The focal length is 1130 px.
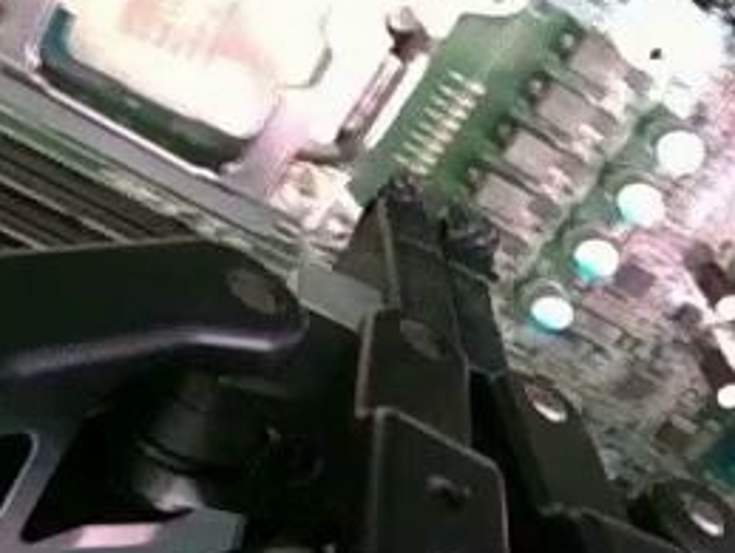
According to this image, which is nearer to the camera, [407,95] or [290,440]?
[290,440]

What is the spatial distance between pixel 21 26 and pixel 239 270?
11.2cm

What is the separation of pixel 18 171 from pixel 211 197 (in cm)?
3.8

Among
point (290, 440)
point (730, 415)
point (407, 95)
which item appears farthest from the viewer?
point (730, 415)

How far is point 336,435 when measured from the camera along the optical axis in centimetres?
10.6

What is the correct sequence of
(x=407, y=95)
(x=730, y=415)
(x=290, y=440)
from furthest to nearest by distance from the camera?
1. (x=730, y=415)
2. (x=407, y=95)
3. (x=290, y=440)

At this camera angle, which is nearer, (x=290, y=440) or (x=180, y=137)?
(x=290, y=440)

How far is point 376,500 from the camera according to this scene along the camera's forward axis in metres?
0.09

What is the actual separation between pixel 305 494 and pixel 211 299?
2.1 centimetres

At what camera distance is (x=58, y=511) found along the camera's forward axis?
10.0 cm

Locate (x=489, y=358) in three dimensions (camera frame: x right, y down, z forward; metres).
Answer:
(0.014, 0.009, 0.129)

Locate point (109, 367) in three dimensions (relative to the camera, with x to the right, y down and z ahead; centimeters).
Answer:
(-2.2, 0.8, 9.5)

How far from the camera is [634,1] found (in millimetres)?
210

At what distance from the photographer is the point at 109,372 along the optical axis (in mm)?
95

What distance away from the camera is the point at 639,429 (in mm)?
254

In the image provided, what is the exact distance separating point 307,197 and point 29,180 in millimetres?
55

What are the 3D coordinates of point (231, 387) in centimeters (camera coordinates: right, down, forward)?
(-1.3, 1.0, 10.5)

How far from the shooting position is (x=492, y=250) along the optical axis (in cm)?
15.7

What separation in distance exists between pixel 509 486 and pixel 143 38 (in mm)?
125

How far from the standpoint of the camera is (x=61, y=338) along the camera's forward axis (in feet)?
0.30

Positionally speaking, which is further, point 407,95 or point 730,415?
point 730,415

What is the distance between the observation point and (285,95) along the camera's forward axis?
0.21 m
